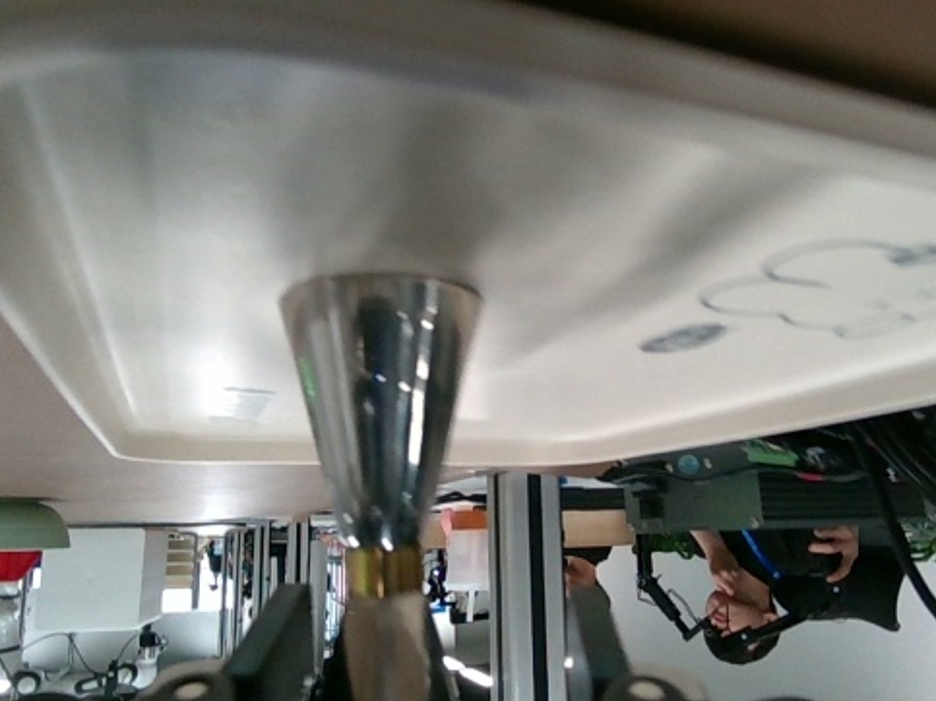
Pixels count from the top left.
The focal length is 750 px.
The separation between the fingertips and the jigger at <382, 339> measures 7.4 cm.
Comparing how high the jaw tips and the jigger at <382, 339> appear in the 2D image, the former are lower.
